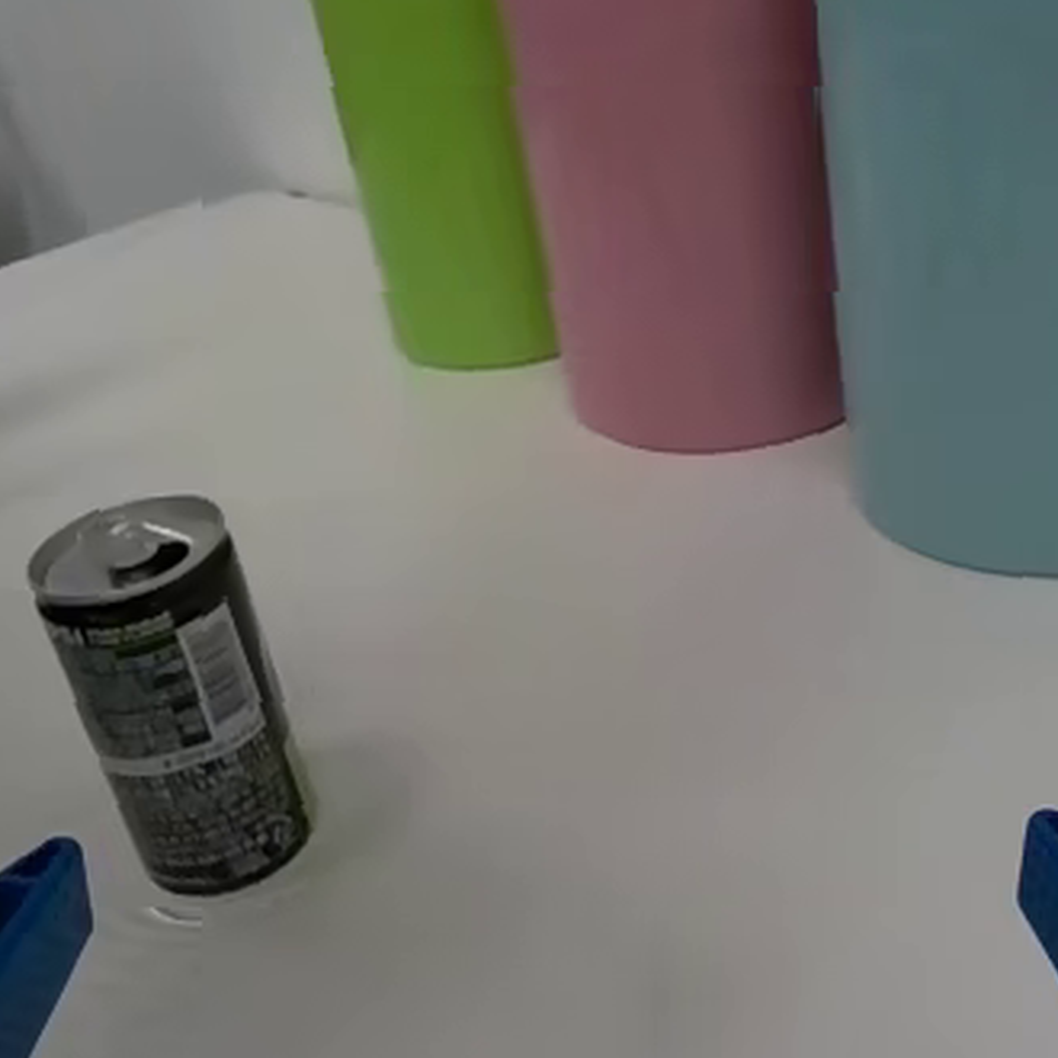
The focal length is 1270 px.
Measured across, the can at pixel 177,700 comes to 5.0 cm.
At full length, the can at pixel 177,700 measures close to 11.2 cm.
The distance between the lens and the can at pixel 177,700 is 32.4 cm.
